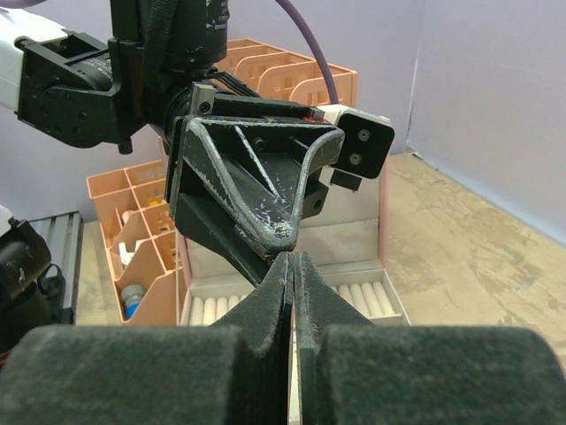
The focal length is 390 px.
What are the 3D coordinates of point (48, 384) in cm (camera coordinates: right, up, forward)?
(-1.9, -1.4, 3.1)

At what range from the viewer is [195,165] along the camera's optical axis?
0.182m

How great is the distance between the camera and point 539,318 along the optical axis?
1.525ft

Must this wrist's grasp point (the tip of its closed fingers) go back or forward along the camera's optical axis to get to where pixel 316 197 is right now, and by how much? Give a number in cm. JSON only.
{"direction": "forward", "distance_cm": 9.7}

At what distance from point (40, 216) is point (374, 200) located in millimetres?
618

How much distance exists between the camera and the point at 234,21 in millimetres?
671

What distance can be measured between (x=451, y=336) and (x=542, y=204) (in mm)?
729

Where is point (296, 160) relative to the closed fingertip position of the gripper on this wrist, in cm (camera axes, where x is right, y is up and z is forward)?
(0.4, 4.6, 6.4)

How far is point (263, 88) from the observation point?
47.9 cm

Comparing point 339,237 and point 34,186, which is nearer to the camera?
point 339,237

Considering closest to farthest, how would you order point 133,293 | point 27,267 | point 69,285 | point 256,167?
point 256,167 < point 27,267 < point 133,293 < point 69,285

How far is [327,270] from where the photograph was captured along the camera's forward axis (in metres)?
0.442

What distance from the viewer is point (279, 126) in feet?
0.691

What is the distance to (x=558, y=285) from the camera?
1.675 feet

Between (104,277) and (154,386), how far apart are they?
612mm

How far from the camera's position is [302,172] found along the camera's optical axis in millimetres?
190

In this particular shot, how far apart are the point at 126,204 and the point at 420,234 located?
0.480 meters

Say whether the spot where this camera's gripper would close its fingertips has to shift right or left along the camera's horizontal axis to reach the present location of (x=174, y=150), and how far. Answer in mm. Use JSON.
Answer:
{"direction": "left", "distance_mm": 60}

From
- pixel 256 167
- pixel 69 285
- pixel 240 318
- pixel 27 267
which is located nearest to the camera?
pixel 240 318

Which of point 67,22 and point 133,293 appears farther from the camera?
point 67,22

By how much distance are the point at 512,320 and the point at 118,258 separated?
529 mm

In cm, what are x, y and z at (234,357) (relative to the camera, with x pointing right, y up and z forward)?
(-0.4, -1.2, 3.3)

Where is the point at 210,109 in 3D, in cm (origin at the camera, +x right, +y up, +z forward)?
(-3.7, 5.2, 19.6)

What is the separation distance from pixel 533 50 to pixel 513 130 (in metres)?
0.129

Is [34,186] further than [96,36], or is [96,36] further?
[34,186]

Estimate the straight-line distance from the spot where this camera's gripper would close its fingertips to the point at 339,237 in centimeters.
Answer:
29.7

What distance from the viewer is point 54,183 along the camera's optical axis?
2.280 feet
